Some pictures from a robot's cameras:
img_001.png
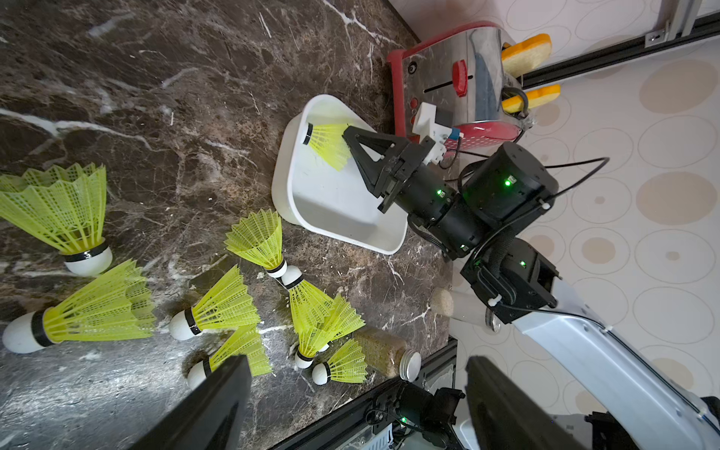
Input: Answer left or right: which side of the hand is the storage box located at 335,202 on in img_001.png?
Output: left
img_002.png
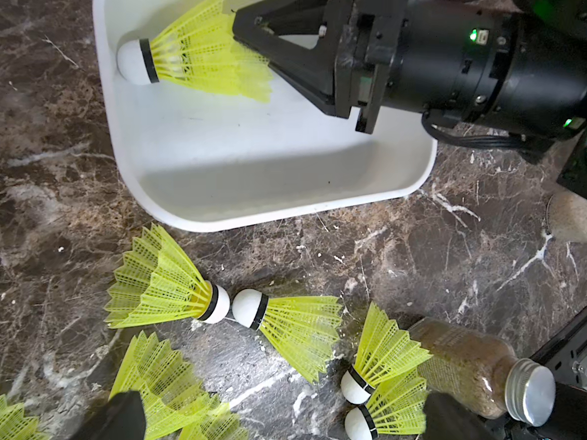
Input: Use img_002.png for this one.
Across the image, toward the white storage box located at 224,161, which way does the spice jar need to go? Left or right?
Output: left
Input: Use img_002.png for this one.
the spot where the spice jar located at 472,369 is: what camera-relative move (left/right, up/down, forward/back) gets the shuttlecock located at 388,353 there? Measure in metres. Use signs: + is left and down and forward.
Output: -0.066, 0.008, -0.008
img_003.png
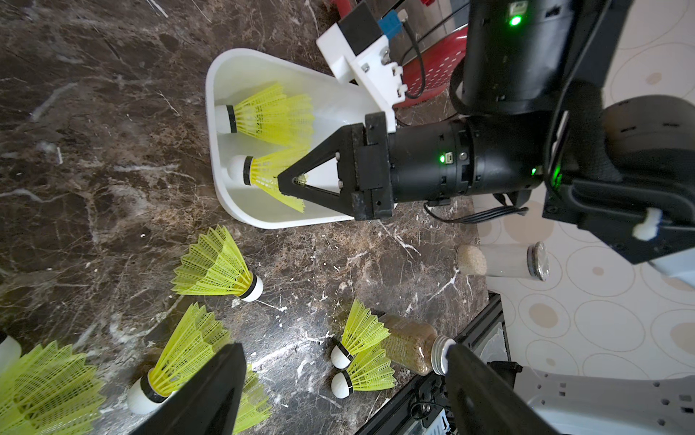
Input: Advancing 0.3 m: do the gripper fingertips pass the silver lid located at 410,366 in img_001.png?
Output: Yes.
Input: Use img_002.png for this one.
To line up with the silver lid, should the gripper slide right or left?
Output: right
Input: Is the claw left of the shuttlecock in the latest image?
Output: No.
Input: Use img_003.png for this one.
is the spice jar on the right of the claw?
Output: Yes.
